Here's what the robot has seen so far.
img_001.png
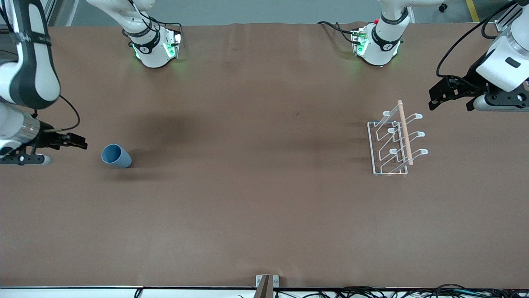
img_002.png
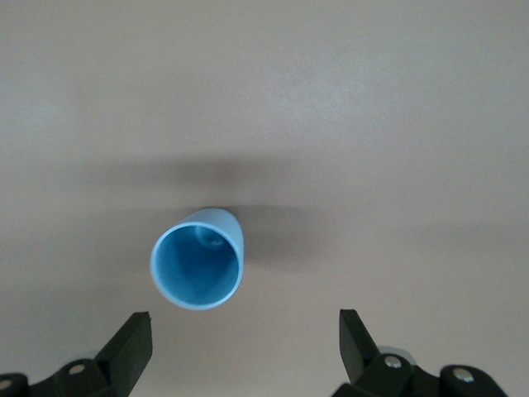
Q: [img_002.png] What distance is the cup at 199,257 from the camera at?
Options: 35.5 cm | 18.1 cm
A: 35.5 cm
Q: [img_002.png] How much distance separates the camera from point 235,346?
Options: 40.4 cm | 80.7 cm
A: 40.4 cm
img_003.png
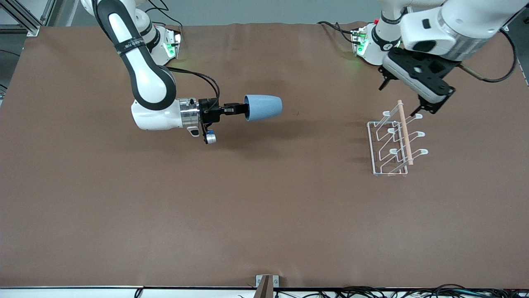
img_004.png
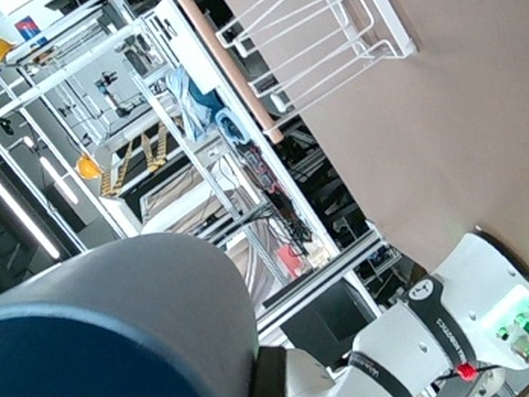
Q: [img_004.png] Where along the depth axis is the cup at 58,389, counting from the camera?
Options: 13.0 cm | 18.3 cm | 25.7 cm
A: 18.3 cm
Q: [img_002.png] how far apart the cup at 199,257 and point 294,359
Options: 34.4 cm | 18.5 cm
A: 18.5 cm
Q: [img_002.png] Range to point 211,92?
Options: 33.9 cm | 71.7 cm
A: 33.9 cm
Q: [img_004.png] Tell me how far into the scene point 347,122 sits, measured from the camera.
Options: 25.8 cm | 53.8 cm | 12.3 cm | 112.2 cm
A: 112.2 cm
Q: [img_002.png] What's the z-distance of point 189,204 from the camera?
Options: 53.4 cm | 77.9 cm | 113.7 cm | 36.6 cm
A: 36.6 cm
